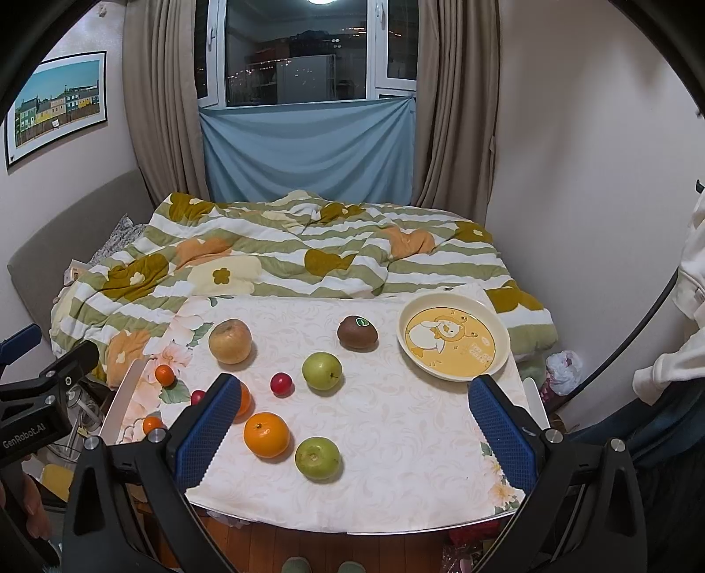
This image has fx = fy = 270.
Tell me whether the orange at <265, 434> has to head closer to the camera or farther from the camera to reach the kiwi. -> farther
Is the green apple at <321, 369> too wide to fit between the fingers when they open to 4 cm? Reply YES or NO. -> YES
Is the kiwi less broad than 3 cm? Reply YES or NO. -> NO
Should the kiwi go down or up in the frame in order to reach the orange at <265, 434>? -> down
